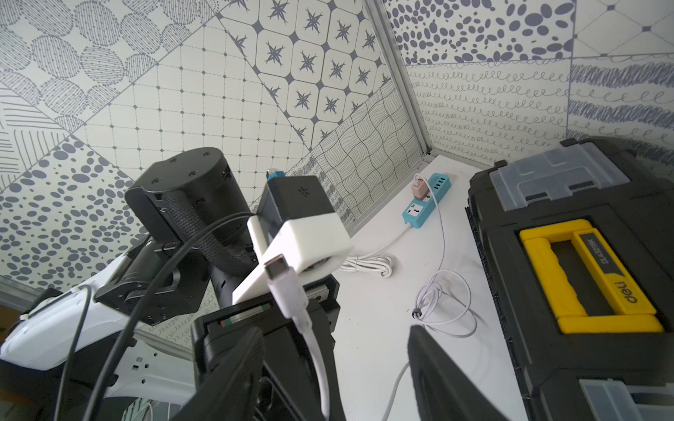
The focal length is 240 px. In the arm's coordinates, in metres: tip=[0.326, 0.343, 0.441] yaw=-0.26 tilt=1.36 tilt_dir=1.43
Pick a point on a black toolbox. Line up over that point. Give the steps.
Black toolbox: at (555, 358)
Spot straight below the gripper: below the image
Gap right in the image ≈ 0.115 m
Gap up in the image ≈ 0.048 m
Image right, in the arm's axes = (cos(yaw), sin(yaw)) = (cos(-0.26), sin(-0.26)) = (0.966, -0.257)
Image up, in the arm's axes = (-sin(yaw), cos(yaw)) = (0.257, 0.966)
Move = gap right · image right + gap up · image up = 0.115 · (0.966, -0.257) + 0.048 · (0.257, 0.966) = (0.123, 0.017) m
Target = tip + move = (0.326, 0.343) + (0.123, 0.017) = (0.449, 0.360) m
Distance to move = √(0.123² + 0.017²) = 0.124 m
Lined up already (within 0.02 m)? 0.124 ≥ 0.02, so no
